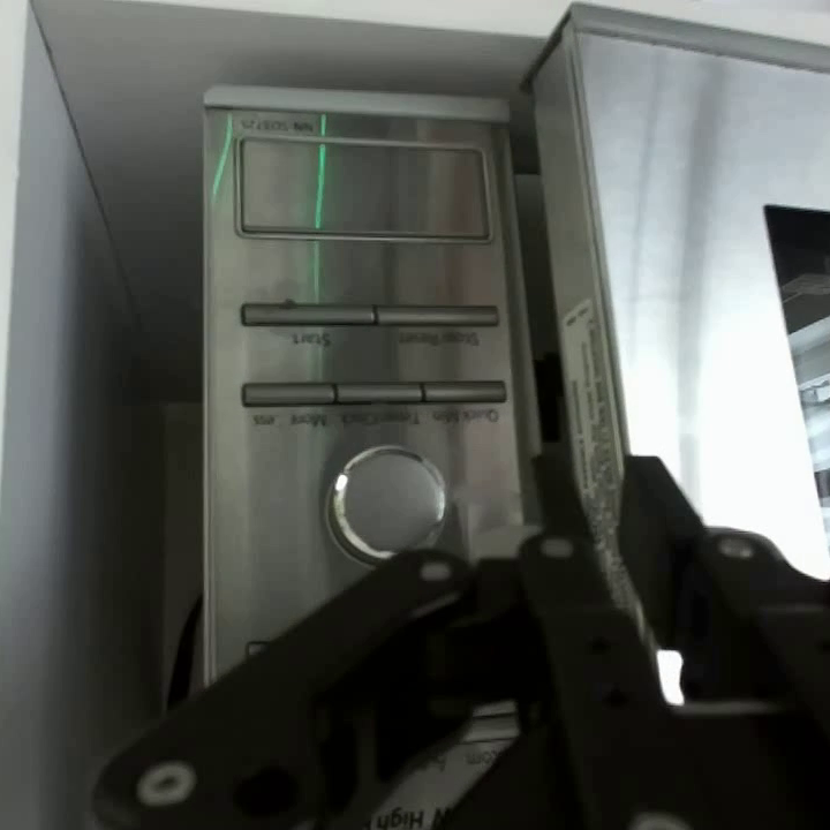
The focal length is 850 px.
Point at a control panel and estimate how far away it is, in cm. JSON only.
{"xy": [378, 265], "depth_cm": 22.9}
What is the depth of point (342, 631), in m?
0.105
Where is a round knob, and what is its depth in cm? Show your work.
Location: (390, 500)
Opposite edges: (329, 519), (444, 482)
Span in the image = √((444 − 329)² + (519 − 482)²) = 121 px
Actual span ≈ 2.9 cm
Distance = focal length × actual span ÷ span in the image = 850 × 2.9 ÷ 121 = 20.4 cm
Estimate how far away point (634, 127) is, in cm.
21.4
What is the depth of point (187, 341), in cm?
45.3
